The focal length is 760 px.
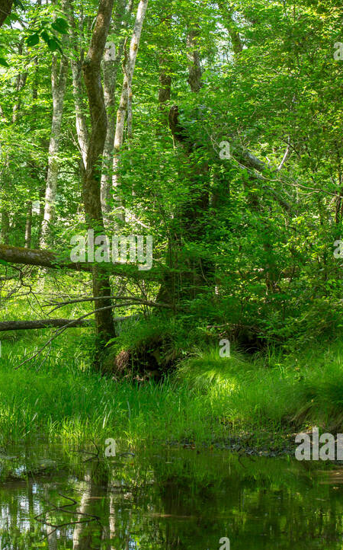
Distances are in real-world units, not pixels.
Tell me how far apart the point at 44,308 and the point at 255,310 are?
501cm

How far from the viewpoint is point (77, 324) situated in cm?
1422

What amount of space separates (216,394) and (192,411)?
23.7 inches

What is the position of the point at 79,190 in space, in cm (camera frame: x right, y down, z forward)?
(-341, -315, 2815)

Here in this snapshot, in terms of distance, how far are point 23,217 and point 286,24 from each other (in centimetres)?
1635

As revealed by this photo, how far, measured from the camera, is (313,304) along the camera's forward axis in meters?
9.60

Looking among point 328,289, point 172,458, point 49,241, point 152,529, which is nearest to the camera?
point 152,529

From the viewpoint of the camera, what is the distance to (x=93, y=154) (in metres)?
12.5

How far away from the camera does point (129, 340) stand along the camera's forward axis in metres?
12.3

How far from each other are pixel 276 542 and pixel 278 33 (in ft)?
48.1

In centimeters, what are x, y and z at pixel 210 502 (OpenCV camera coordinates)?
(32, 186, 625)

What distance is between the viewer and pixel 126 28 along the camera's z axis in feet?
72.0

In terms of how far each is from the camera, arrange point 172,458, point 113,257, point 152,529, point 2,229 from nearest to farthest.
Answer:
point 152,529 < point 172,458 < point 113,257 < point 2,229

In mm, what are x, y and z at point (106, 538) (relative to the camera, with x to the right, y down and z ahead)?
(-442, 1785, 5125)

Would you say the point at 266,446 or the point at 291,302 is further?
the point at 291,302

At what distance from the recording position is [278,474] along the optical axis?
752 cm

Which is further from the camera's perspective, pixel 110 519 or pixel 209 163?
pixel 209 163

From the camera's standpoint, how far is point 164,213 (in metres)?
12.4

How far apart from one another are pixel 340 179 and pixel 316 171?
38 cm

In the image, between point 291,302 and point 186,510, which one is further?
point 291,302

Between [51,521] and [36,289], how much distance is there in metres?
10.5

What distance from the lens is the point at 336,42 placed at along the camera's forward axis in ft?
33.7

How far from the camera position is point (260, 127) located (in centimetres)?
1372
